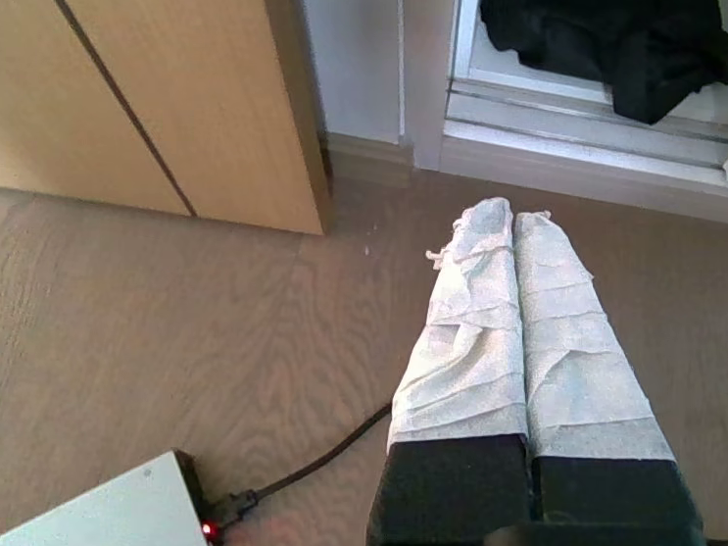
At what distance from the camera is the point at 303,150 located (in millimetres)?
590

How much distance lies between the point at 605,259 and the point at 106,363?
1.895ft

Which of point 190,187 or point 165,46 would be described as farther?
point 190,187

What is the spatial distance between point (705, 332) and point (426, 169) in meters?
0.391

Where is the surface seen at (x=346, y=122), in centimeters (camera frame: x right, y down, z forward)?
(-1.7, -17.1, 72.1)

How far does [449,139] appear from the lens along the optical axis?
74.9 cm

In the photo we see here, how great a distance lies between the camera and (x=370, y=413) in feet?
2.254

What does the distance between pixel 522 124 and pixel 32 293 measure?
1.941 feet

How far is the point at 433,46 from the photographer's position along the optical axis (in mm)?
598

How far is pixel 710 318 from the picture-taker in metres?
0.707

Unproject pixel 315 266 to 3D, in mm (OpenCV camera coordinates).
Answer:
(-52, -9, 757)

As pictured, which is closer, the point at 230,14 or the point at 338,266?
the point at 230,14

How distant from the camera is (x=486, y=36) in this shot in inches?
30.14

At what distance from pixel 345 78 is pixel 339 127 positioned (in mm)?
88

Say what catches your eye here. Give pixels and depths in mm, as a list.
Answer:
- white box (102, 519): 615 mm
- black bag (610, 7): 685 mm
- ribbed floor track (593, 121): 738 mm
- beige wooden panel (111, 38): 492 mm

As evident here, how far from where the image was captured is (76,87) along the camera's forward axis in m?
0.559

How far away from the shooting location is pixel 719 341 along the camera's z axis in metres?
0.695
